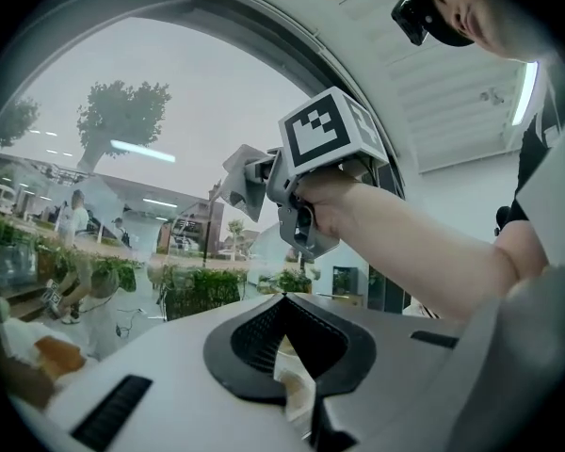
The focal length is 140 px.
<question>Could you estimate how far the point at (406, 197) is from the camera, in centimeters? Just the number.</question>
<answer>139.5</answer>
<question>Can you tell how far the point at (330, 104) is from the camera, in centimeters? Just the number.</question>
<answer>9.2</answer>
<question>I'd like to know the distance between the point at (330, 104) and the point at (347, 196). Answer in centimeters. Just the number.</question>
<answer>8.1</answer>
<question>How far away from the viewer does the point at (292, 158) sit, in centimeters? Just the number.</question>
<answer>11.9</answer>
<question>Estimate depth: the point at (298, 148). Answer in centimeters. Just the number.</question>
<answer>11.4</answer>
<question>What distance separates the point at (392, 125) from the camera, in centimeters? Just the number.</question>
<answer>113.9</answer>
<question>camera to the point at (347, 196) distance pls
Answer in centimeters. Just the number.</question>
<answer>12.0</answer>
